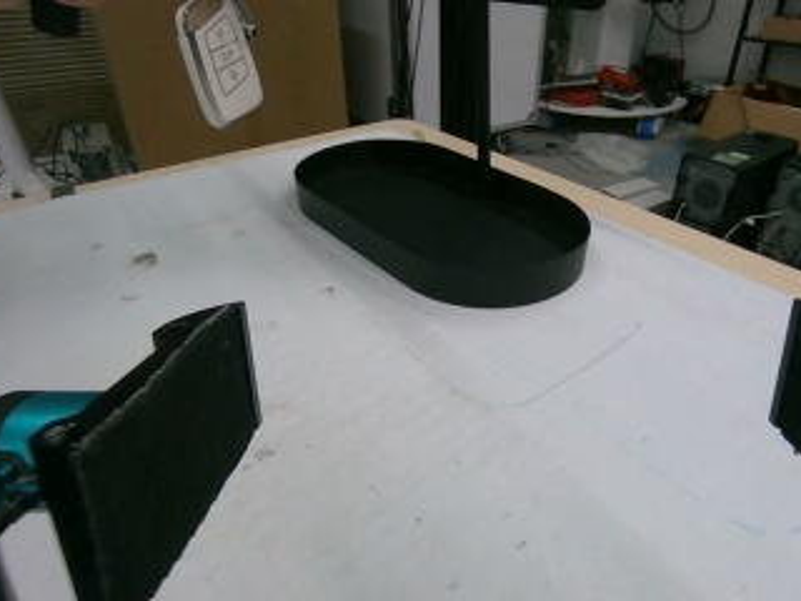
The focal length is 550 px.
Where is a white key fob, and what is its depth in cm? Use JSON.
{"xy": [221, 53], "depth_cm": 30.0}
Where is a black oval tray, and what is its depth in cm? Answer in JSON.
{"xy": [484, 249], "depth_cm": 43.3}
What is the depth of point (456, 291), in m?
0.361
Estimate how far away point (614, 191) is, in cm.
228.4
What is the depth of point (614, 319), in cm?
35.6
